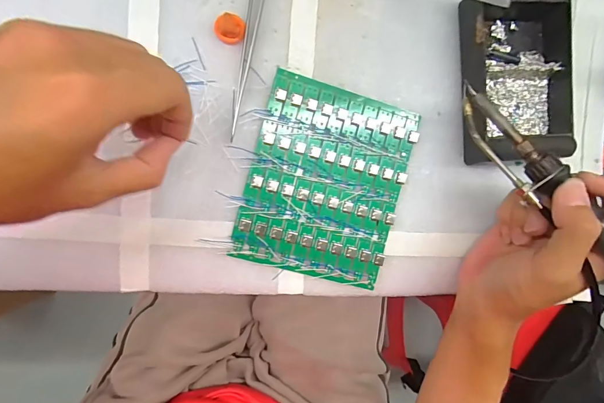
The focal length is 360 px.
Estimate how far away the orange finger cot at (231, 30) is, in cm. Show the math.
Opposite edges: (229, 12), (229, 45)
Physical span ≈ 2.3 cm
Span in pixels = 45 − 12 = 33 px
Depth = focal length × physical span / span in pixels = 360 × 2.3 / 33 = 25.1 cm
